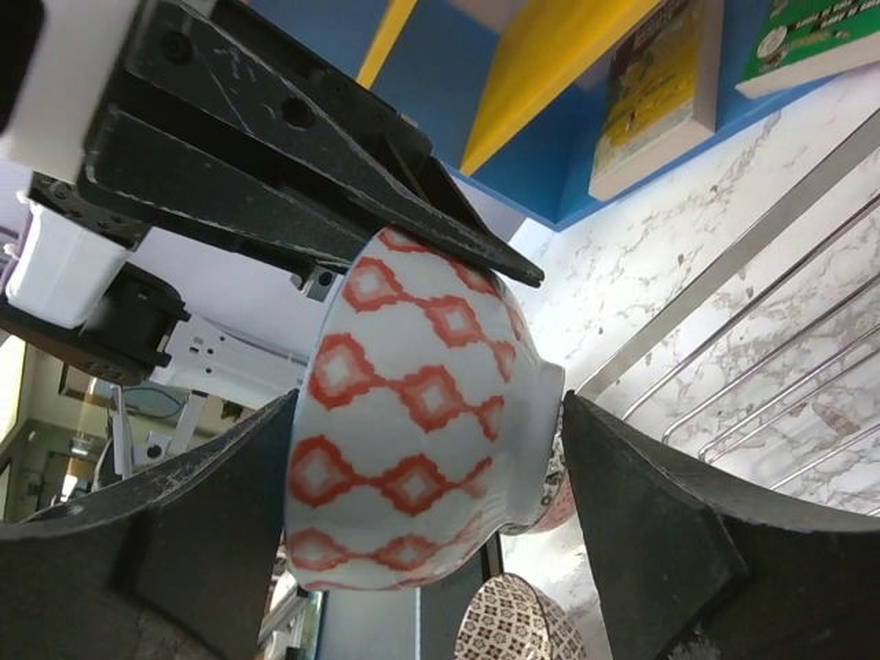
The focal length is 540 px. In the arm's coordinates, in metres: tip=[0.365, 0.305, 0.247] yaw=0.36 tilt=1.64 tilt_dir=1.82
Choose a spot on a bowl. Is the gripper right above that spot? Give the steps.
Bowl: at (426, 418)
Spot straight below the gripper: right of the picture
Offset right in the picture ≈ 0.014 m, ignoring height (the point only appears left of the landing spot because of the viewpoint)
Offset up in the picture ≈ -0.018 m
Picture right, in the arm's axes = (cos(yaw), sin(yaw)) = (cos(0.36), sin(0.36)) = (0.936, 0.352)
Picture up, in the arm's axes = (-sin(yaw), cos(yaw)) = (-0.352, 0.936)
Move = offset right * picture right + offset up * picture up = 0.014 * (0.936, 0.352) + (-0.018) * (-0.352, 0.936) = (0.019, -0.012) m
Goal = tip + move = (0.365, 0.305) + (0.019, -0.012) = (0.384, 0.293) m
Distance to move = sqrt(0.019^2 + (-0.012)^2) = 0.022 m
Lined up (within 0.02 m)? 0.022 >= 0.02, so no
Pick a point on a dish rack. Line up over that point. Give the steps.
Dish rack: at (854, 147)
Spot straight below the gripper: right of the picture
Offset right in the picture ≈ 0.113 m, ignoring height (the point only appears left of the landing spot because of the viewpoint)
Offset up in the picture ≈ 0.105 m
Picture right, in the arm's axes = (cos(yaw), sin(yaw)) = (cos(0.36), sin(0.36)) = (0.936, 0.352)
Picture up, in the arm's axes = (-sin(yaw), cos(yaw)) = (-0.352, 0.936)
Move = offset right * picture right + offset up * picture up = 0.113 * (0.936, 0.352) + 0.105 * (-0.352, 0.936) = (0.069, 0.138) m
Goal = tip + move = (0.365, 0.305) + (0.069, 0.138) = (0.434, 0.443) m
Distance to move = sqrt(0.069^2 + 0.138^2) = 0.154 m
Already lined up (within 0.02 m)? 0.154 >= 0.02, so no
